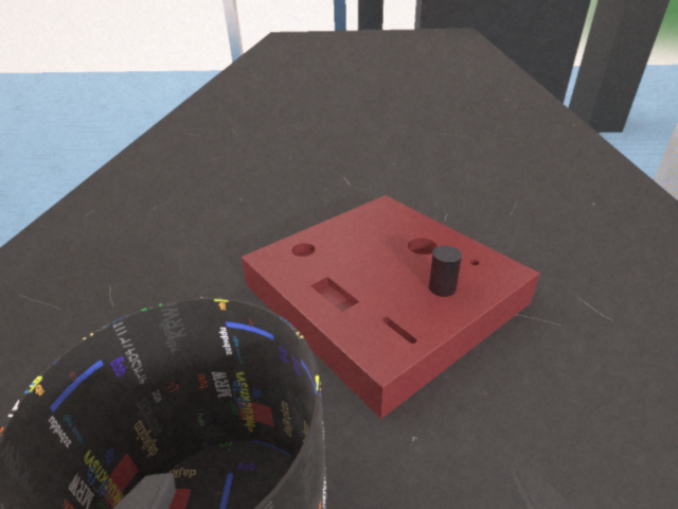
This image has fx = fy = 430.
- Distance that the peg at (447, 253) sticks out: 1 inch
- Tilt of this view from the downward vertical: 55 deg
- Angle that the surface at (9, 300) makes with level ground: 0 deg
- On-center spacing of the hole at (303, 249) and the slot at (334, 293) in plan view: 2 inches
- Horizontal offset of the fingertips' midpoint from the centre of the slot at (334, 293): 6 inches
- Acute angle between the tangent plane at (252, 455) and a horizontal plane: 0 deg
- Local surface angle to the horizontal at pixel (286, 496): 90 deg
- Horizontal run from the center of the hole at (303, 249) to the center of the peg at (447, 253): 4 inches
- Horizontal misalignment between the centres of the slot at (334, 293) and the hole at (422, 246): 3 inches
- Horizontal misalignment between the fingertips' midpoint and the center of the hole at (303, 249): 8 inches
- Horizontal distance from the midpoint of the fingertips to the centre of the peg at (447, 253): 7 inches
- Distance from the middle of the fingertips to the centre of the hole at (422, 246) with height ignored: 8 inches
